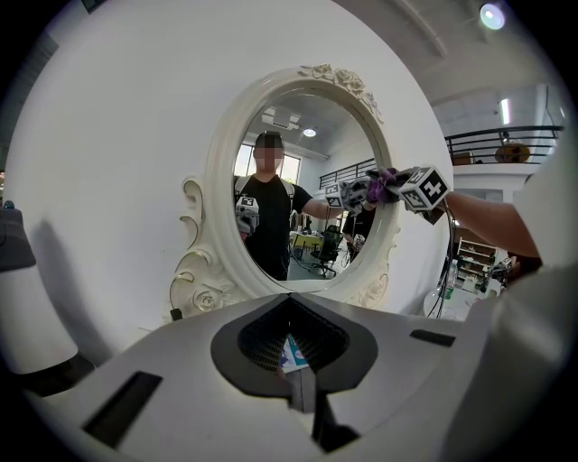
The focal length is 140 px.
### which is deeper point <219, 125> or point <363, 128>
point <363, 128>

### How far into the scene is point <237, 286>, counting from the camera?
about 0.257 m

### Say the depth of point <374, 173>.
about 0.379 m

### What depth would a depth sensor at the camera report for point <412, 179>?
about 0.230 m

### Give me the range from the camera to point <202, 232>.
about 0.223 m

### Estimate the camera's range to point <207, 160>.
about 0.201 m

### Tell me how far it is between point <363, 128> and point <202, 232>.
about 0.552 m

### Between point <412, 179> and point <207, 160>, how far is it?
about 0.415 m

